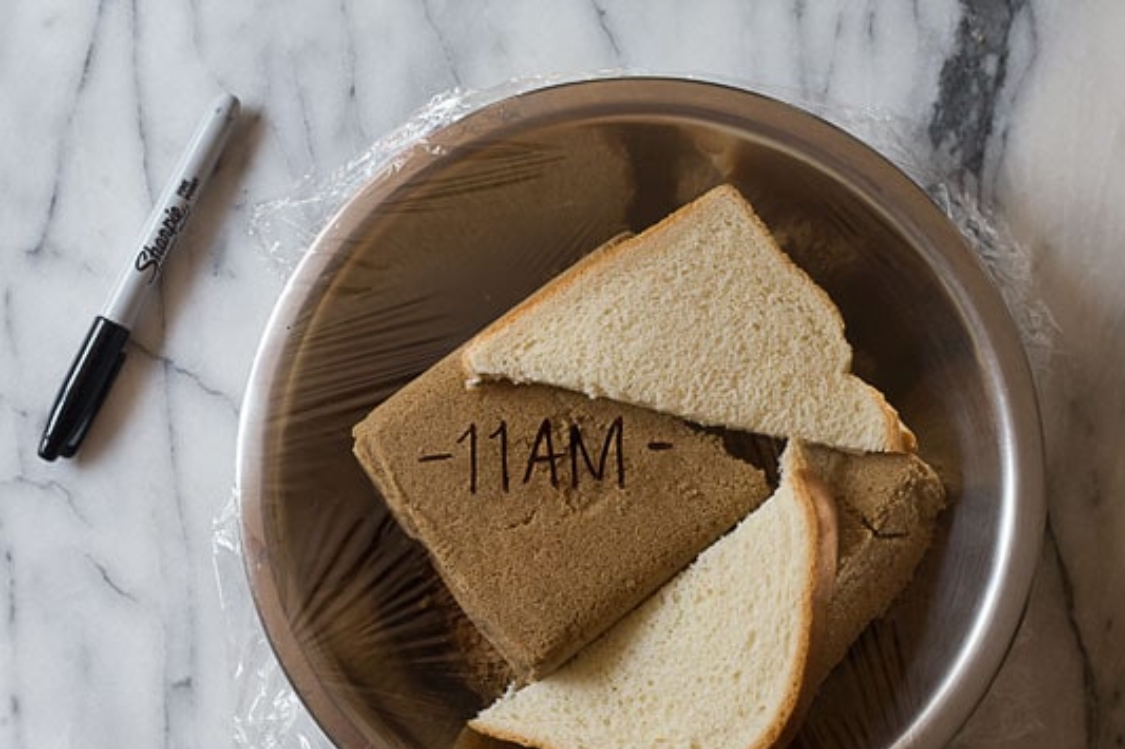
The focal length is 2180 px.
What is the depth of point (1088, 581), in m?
0.76
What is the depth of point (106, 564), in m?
0.78
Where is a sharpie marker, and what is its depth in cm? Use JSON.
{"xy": [136, 287], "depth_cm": 77.8}
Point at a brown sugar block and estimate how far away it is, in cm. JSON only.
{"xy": [549, 501], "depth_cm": 71.3}
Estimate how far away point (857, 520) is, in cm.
70.9
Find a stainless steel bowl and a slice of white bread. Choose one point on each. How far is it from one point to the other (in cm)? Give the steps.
Stainless steel bowl: at (492, 262), depth: about 75.0 cm
Slice of white bread: at (697, 334), depth: about 71.7 cm
Difference across the image: about 7.4 cm
Depth difference = 75.0 - 71.7 = 3.3 cm
Straight-line distance = sqrt(difference across the image^2 + depth difference^2) = sqrt(7.4^2 + 3.3^2) = 8.1 cm
